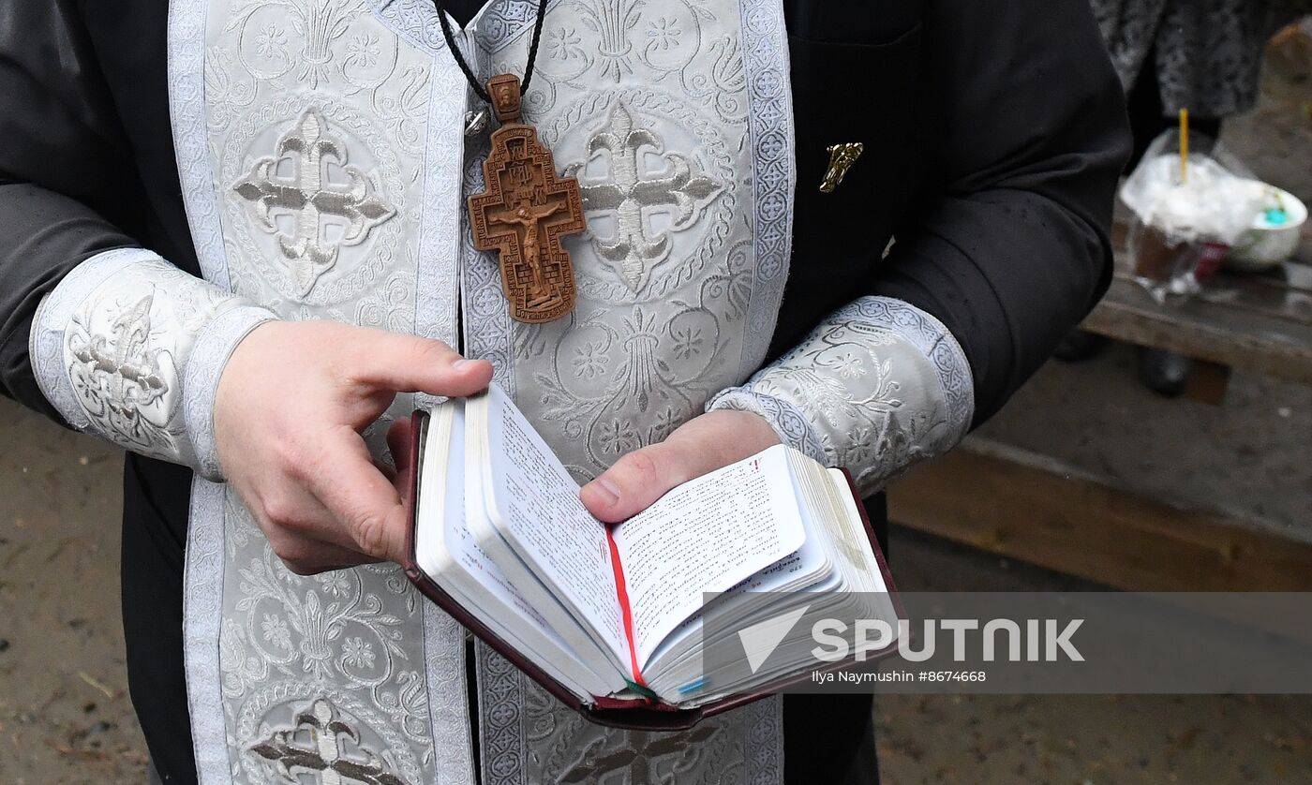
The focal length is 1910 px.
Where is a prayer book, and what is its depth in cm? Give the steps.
Location: (639, 570)
Edges: (410, 527), (895, 621)
Apparent size = sqrt((895 - 410)**2 + (621 - 527)**2) = 494 px
Real size ~ 18.1 cm
Depth = focal length * real size / apparent size = 1910 * 18.1 / 494 = 70.0 cm
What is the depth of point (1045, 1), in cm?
83.5
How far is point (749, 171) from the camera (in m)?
0.789
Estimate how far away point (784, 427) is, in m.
0.791
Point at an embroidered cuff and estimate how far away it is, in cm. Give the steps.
Location: (866, 392)
Edges: (706, 407), (971, 381)
Apparent size = sqrt((971 - 706)**2 + (407 - 381)**2) = 266 px
Real size ~ 11.5 cm
Depth = focal length * real size / apparent size = 1910 * 11.5 / 266 = 82.6 cm
